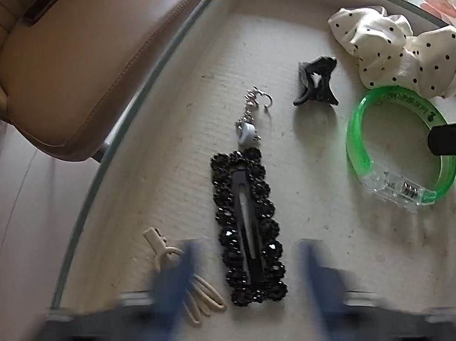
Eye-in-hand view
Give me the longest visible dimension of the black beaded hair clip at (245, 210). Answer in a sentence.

Lengthwise, the black beaded hair clip at (245, 210) comes in at around 80 mm.

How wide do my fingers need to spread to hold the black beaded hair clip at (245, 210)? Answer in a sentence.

The black beaded hair clip at (245, 210) measures 28 mm across.

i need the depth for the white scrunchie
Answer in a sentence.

The white scrunchie appears at a camera distance of 127 mm.

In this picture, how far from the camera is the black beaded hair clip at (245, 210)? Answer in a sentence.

The z-distance from the camera to the black beaded hair clip at (245, 210) is 136 mm.

